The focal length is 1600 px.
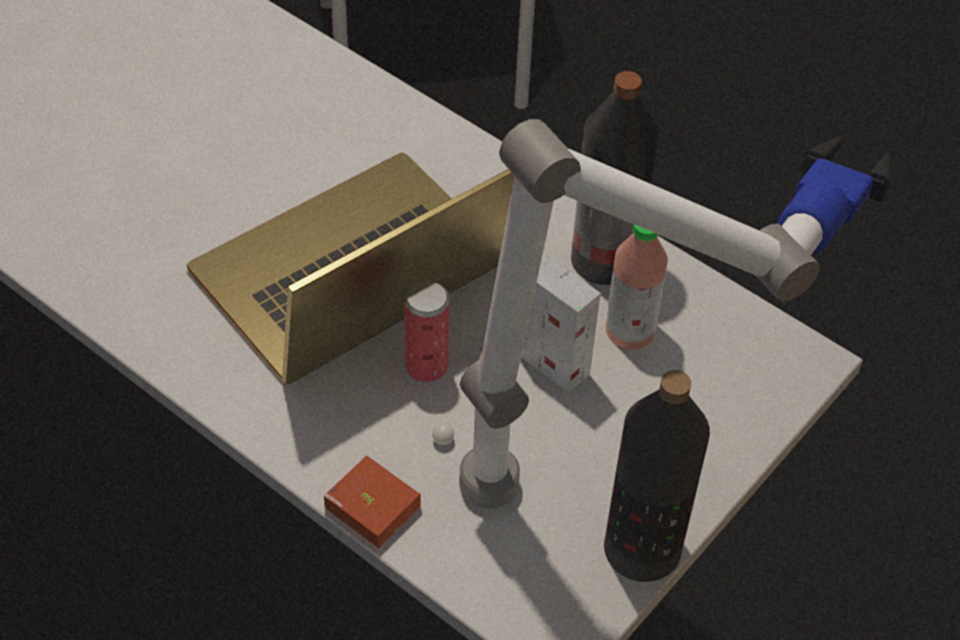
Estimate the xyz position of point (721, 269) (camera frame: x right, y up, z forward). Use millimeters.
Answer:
(476, 100, 3164)

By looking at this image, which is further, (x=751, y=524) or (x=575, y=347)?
(x=751, y=524)

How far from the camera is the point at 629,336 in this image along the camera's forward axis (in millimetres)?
1965

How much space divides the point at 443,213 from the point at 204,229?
408mm

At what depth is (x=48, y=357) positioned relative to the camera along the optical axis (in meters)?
2.983

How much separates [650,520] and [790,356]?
402mm

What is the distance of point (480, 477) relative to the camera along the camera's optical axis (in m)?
1.811

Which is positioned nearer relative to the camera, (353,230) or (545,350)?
(545,350)

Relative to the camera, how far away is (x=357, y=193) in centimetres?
212.2

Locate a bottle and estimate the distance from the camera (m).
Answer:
(656,481), 1.624 m

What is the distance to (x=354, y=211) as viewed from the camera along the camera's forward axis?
2.102m

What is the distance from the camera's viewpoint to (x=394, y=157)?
216.6 centimetres

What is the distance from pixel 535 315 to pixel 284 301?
329mm

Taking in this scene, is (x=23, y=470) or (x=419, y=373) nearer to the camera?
(x=419, y=373)

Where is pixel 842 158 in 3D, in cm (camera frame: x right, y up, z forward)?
(76.1, 33.9, 336.8)

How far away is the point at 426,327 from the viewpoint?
185.7 centimetres

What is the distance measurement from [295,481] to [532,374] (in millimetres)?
320

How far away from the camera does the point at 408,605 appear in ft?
8.782
